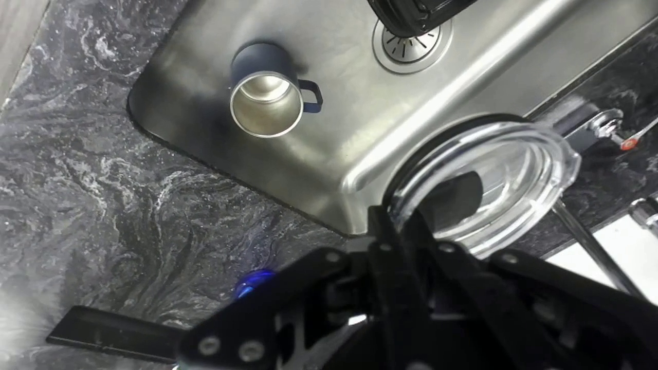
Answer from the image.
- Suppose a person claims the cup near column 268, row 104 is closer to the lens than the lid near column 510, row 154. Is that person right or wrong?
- Wrong
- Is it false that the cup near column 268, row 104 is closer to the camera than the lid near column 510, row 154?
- Yes
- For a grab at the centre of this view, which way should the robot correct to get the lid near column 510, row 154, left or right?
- Right
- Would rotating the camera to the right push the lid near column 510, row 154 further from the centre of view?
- No
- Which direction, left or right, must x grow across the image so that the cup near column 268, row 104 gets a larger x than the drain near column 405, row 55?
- Left
